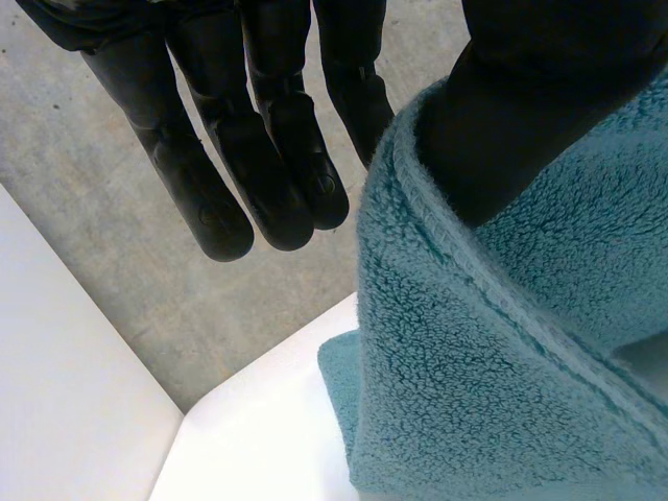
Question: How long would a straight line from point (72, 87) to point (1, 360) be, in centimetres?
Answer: 38.8

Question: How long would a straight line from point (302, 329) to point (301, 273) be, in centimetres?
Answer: 8.8

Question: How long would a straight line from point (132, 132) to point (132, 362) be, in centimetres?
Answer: 33.7

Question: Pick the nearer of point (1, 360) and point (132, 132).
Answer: point (1, 360)

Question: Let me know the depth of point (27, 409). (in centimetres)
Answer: 38.9

